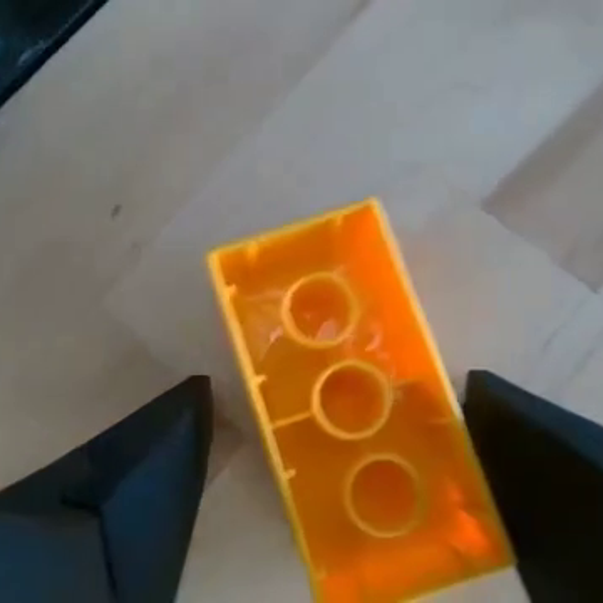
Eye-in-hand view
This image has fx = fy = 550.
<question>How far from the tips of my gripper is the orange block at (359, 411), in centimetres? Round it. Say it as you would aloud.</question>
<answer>two centimetres</answer>
